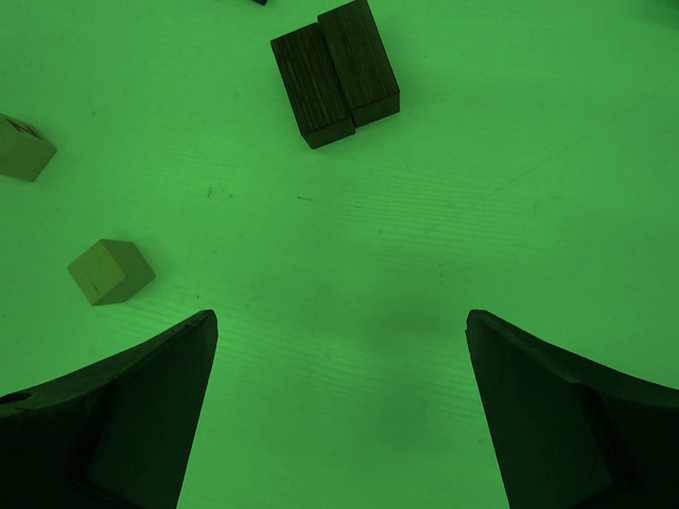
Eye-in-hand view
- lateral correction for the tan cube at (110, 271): 13.8 centimeters left
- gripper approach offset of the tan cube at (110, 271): 6.9 centimeters
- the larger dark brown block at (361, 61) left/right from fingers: 0.9 centimeters right
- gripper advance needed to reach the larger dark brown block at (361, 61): 14.6 centimeters
